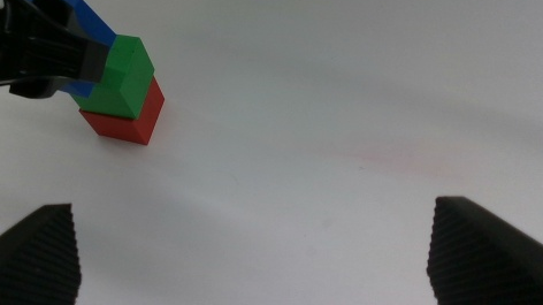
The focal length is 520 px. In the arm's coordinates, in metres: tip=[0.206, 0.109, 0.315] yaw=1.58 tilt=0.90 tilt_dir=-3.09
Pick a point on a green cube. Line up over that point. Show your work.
Green cube: at (122, 76)
Going straight down, the gripper lands: below the picture
Offset right in the picture ~ -0.108 m
Offset up in the picture ~ 0.190 m
Picture right, in the arm's axes = (cos(yaw), sin(yaw)) = (cos(1.58), sin(1.58)) = (-0.009, 1.000)
Picture up, in the arm's axes = (-sin(yaw), cos(yaw)) = (-1.000, -0.009)
Move = offset right * picture right + offset up * picture up = -0.108 * (-0.009, 1.000) + 0.190 * (-1.000, -0.009) = (-0.189, -0.110) m
New position = tip + move = (0.206, 0.109) + (-0.189, -0.110) = (0.017, -0.001) m
Distance to move = sqrt((-0.189)**2 + (-0.110)**2) = 0.219 m
Lined up already (within 0.02 m)? 0.219 >= 0.02, so no
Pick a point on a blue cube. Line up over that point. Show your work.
Blue cube: at (84, 15)
Going straight down, the gripper lands: below the picture
Offset right in the picture ~ -0.124 m
Offset up in the picture ~ 0.208 m
Picture right, in the arm's axes = (cos(yaw), sin(yaw)) = (cos(1.58), sin(1.58)) = (-0.009, 1.000)
Picture up, in the arm's axes = (-sin(yaw), cos(yaw)) = (-1.000, -0.009)
Move = offset right * picture right + offset up * picture up = -0.124 * (-0.009, 1.000) + 0.208 * (-1.000, -0.009) = (-0.207, -0.126) m
New position = tip + move = (0.206, 0.109) + (-0.207, -0.126) = (-0.001, -0.017) m
Distance to move = sqrt((-0.207)**2 + (-0.126)**2) = 0.242 m
Lined up already (within 0.02 m)? 0.242 >= 0.02, so no
